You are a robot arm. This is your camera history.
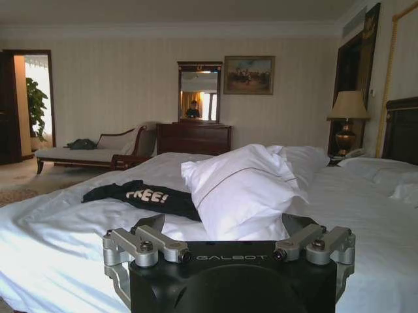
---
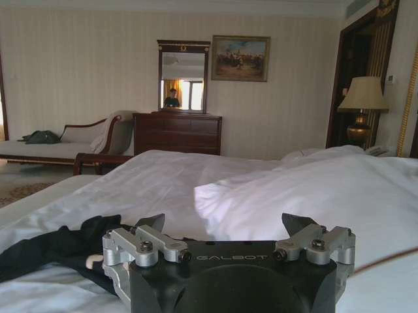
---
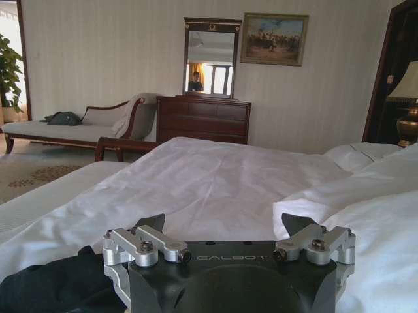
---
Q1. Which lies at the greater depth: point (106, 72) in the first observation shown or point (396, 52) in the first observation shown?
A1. point (106, 72) in the first observation shown

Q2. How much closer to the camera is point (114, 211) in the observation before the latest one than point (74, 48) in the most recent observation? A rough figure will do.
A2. 274 centimetres

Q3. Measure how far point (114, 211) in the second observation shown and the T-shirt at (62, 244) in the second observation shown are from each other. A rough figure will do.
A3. 26 centimetres

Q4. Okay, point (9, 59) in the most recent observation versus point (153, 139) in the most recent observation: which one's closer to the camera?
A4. point (153, 139) in the most recent observation

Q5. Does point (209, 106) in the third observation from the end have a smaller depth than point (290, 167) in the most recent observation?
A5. no

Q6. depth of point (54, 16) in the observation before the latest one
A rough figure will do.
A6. 353 centimetres

